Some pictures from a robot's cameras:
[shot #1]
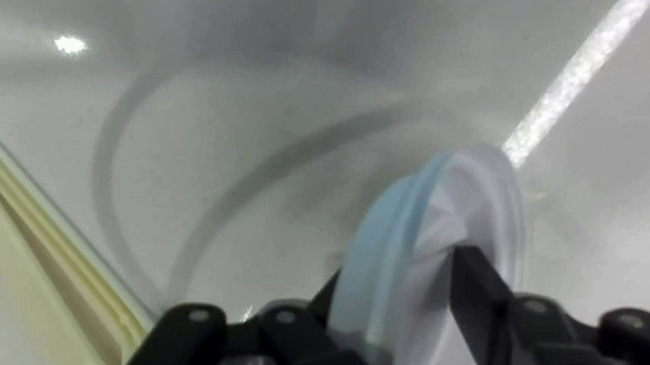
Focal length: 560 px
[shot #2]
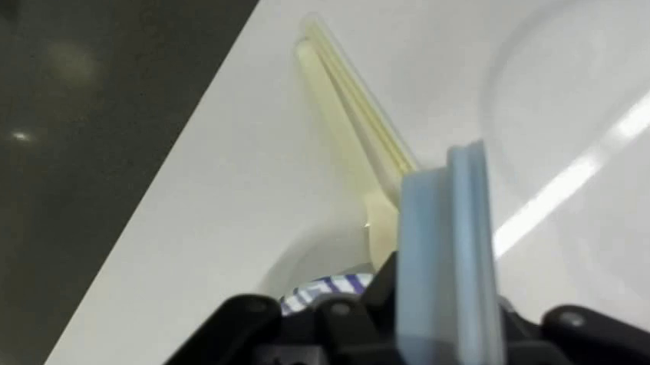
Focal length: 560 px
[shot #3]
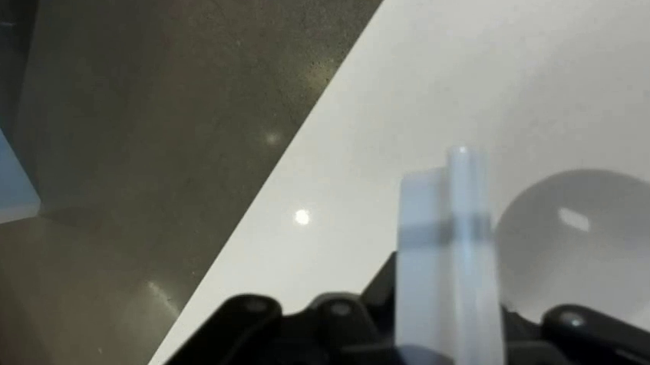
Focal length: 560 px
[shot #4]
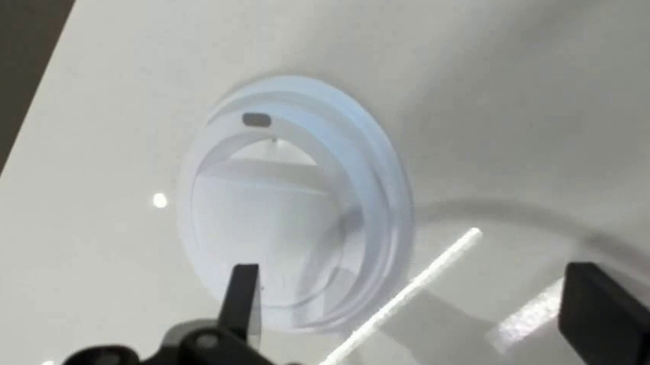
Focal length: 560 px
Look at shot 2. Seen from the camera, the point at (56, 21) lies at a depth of 1165 mm.
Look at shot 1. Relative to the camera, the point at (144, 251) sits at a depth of 185 mm.
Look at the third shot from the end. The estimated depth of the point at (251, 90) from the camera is 307 mm.
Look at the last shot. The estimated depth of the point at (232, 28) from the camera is 199 mm.
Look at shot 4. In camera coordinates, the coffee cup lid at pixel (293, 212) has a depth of 194 mm.
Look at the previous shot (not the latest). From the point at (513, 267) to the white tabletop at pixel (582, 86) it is 61 mm.
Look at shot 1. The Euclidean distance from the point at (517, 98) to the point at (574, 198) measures 35 mm.
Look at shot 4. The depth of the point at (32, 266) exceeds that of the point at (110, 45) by 54 mm.
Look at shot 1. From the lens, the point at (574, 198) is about 173 mm away.
